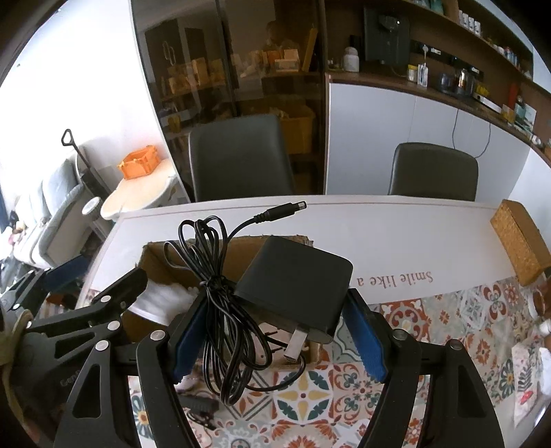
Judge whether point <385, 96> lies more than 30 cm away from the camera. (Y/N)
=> Y
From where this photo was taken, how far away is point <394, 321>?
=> roughly 31.2 cm
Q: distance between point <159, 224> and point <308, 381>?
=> roughly 52.2 cm
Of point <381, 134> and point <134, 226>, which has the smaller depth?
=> point <134, 226>
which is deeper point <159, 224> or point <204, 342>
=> point <159, 224>
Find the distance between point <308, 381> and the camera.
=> roughly 26.8 cm
